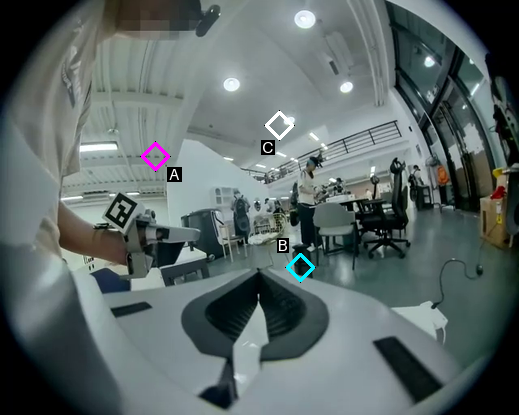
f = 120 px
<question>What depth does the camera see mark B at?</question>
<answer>0.25 m</answer>
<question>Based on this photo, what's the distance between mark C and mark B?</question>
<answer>6.96 m</answer>
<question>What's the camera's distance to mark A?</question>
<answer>2.35 m</answer>
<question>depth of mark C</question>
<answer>5.60 m</answer>
